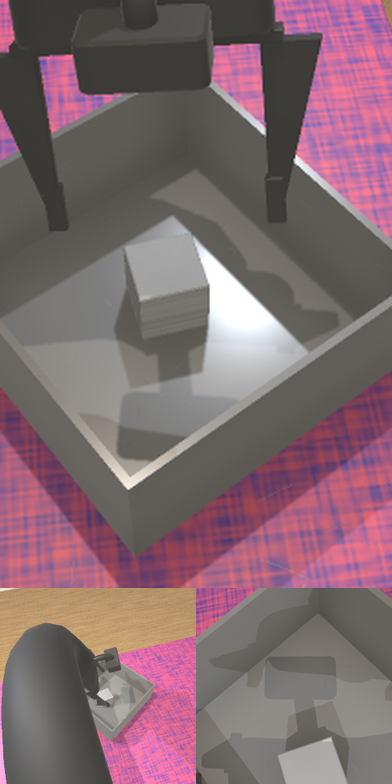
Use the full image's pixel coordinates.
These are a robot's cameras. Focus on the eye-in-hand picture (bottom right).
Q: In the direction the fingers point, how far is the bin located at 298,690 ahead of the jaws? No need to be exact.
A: About 9cm.
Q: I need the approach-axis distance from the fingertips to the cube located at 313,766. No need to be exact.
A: Close to 3cm.
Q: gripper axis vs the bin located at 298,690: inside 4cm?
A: yep
